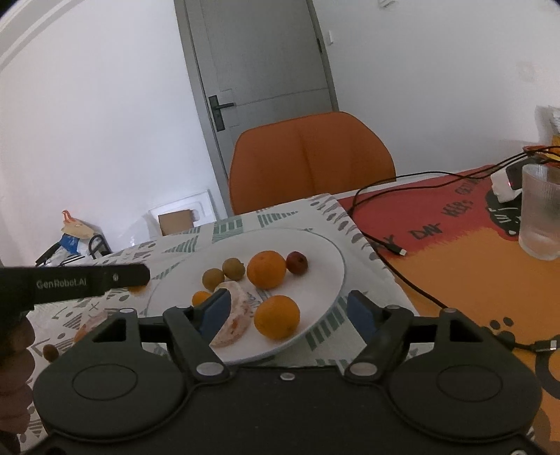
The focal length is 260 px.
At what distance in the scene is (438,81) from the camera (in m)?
0.659

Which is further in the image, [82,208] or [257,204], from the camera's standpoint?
[82,208]

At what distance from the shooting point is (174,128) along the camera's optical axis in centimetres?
149.5

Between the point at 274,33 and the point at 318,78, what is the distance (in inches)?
17.13

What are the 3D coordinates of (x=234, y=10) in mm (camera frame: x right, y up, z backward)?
(-351, 1440, -1223)

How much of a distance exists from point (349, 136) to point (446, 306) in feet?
2.112

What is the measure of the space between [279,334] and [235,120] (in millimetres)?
1584

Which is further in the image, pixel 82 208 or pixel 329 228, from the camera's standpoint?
pixel 82 208

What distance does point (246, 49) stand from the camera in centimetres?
136.1

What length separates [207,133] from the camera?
1532 mm

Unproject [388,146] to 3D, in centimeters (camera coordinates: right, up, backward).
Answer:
(48.9, 41.6, -116.7)

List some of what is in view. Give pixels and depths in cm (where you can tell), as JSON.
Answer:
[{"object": "black cable", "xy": [393, 248]}, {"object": "dark red fruit", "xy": [296, 261], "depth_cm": 28.5}, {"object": "glass", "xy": [541, 212]}, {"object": "white plate", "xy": [326, 252], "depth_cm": 27.8}]

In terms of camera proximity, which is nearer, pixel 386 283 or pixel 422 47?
pixel 386 283

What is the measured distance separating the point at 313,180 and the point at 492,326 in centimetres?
66.6

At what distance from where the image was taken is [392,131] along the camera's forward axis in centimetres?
107.8

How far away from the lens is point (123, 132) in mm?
1429

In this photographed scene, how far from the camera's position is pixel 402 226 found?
0.362 metres

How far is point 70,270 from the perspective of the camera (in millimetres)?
101
